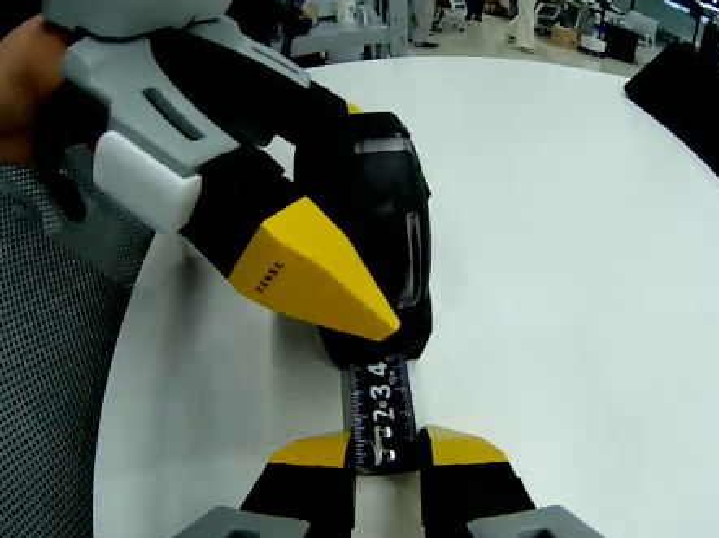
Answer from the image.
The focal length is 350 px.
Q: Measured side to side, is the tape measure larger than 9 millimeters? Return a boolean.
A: True
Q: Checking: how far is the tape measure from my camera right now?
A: About 114 millimeters from the camera.
